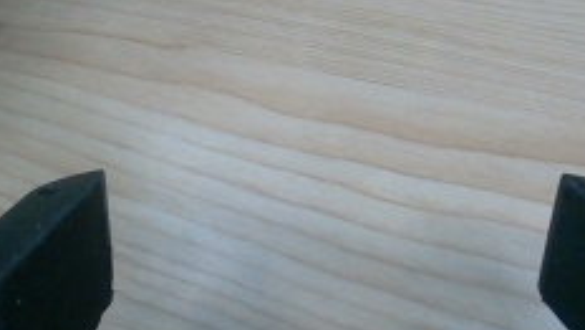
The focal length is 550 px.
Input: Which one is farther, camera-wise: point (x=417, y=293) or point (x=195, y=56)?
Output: Point (x=195, y=56)
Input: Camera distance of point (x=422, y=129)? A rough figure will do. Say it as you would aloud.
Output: Fifteen centimetres
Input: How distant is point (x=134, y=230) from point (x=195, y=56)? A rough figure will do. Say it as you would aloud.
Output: Six centimetres
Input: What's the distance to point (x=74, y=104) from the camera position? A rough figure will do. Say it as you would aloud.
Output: Sixteen centimetres
